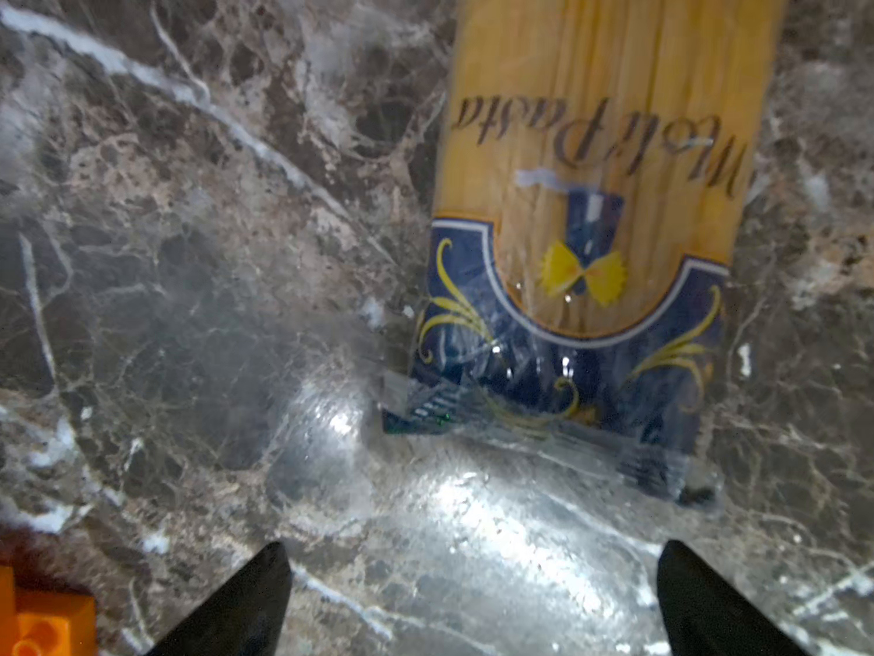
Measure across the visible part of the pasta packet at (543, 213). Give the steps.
Physical size ≈ 6.3 cm
Endpoints: (436, 193), (732, 250)
Size in the image = √((732 − 436)² + (250 − 193)²) = 301 px
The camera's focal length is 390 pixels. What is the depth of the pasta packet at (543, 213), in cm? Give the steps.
Depth = focal length × physical size ÷ size in the image = 390 × 6.3 ÷ 301 = 8.2 cm
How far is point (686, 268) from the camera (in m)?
0.082
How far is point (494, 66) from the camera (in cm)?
8.1
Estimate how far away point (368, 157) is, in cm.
11.3
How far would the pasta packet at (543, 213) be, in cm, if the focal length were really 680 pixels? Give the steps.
Depth = focal length × physical size ÷ size in the image = 680 × 6.3 ÷ 301 = 14.2 cm
